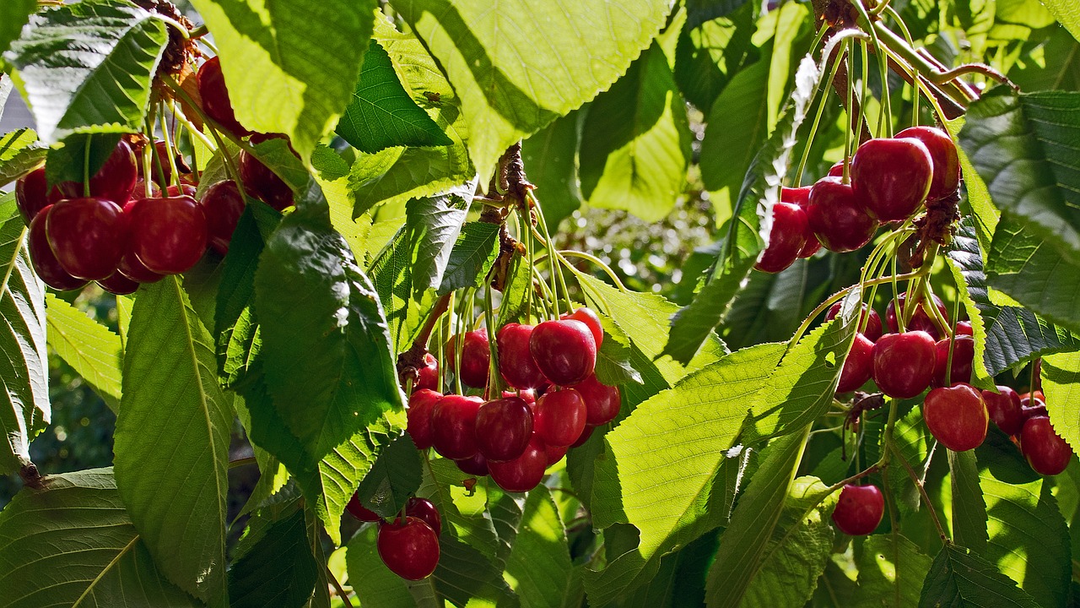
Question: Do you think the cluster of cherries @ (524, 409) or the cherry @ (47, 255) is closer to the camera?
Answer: cherry

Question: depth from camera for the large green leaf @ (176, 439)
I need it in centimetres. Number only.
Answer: 36.0

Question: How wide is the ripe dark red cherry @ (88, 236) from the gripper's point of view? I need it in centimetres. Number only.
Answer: 2.2

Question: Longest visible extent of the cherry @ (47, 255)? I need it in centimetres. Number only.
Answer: 2.2

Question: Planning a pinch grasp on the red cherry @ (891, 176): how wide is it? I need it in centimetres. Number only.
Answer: 2.4

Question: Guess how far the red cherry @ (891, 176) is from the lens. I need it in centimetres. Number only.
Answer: 32.9

